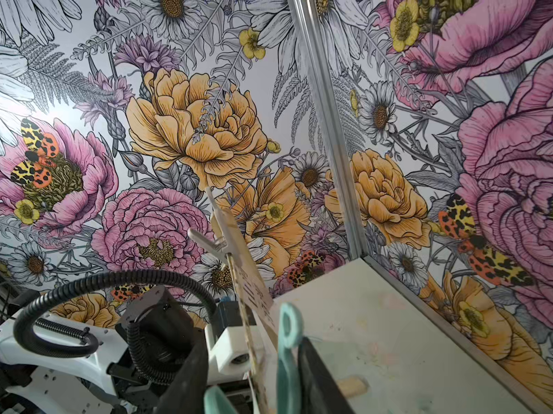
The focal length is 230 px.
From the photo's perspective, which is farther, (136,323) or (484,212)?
(484,212)

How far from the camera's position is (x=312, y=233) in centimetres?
77.1

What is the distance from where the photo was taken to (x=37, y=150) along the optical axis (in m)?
0.494

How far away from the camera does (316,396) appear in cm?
6.7

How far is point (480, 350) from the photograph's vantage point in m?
0.500

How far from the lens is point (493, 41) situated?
11.84 inches

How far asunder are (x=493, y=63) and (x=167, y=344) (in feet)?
1.579

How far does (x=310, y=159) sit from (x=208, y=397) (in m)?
0.638

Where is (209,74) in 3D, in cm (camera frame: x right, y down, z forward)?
(-16.4, -29.7, 55.2)

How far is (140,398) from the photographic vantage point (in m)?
0.257

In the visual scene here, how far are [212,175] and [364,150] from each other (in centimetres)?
39.3

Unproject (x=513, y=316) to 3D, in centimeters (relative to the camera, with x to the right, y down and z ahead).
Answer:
(37.8, 16.5, 41.4)

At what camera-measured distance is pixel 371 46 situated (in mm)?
456

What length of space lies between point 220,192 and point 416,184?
45.8 cm

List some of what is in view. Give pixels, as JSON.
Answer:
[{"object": "teal peg", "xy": [287, 340]}]

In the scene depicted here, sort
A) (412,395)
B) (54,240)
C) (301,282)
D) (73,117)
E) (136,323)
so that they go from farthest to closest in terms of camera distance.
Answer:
(301,282)
(54,240)
(73,117)
(412,395)
(136,323)

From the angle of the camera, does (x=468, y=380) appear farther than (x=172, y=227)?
No

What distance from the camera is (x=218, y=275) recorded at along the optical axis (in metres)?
0.722
